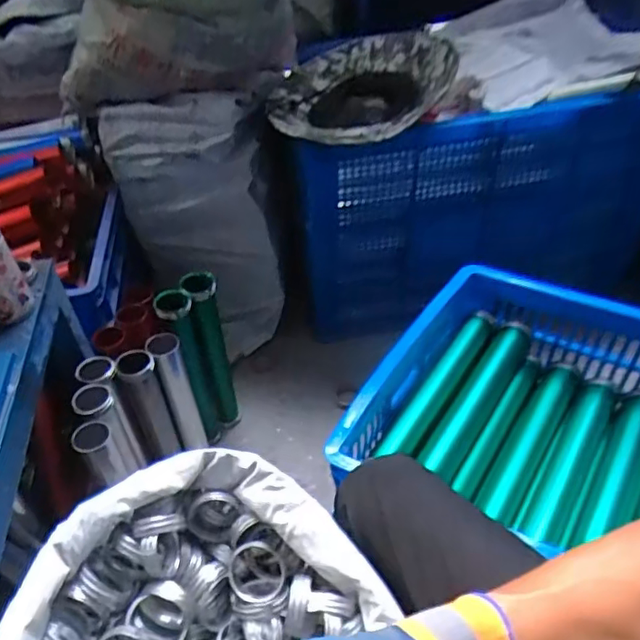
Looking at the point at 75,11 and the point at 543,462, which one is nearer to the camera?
the point at 543,462

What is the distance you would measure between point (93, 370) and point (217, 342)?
0.288 metres

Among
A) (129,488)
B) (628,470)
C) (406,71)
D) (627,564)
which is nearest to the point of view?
(627,564)

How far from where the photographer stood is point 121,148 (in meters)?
1.065

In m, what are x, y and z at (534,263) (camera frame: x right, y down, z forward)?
(0.464, -0.115, 1.337)

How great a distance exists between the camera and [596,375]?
905 millimetres

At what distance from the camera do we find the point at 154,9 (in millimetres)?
916

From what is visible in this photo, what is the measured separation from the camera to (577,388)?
3.023 ft

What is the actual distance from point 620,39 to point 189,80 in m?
0.718

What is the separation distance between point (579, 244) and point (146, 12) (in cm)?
95.5

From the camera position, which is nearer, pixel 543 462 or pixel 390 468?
pixel 390 468

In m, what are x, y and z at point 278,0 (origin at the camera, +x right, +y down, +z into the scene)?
(-0.066, -0.473, 0.933)

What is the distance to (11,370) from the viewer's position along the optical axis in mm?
633

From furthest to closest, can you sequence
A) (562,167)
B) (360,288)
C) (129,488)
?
(360,288) > (562,167) > (129,488)

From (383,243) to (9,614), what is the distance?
3.157 ft

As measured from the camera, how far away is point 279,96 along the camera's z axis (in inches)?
41.60

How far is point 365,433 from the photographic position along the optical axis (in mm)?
767

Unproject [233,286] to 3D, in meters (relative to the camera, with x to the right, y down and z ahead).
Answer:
(-0.187, -0.067, 1.232)

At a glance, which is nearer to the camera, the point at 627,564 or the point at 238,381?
the point at 627,564

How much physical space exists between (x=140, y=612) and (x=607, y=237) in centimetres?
119.2

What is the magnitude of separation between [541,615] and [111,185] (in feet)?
3.476

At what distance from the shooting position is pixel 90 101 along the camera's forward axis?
1.071 metres

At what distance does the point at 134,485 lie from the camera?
0.527 metres
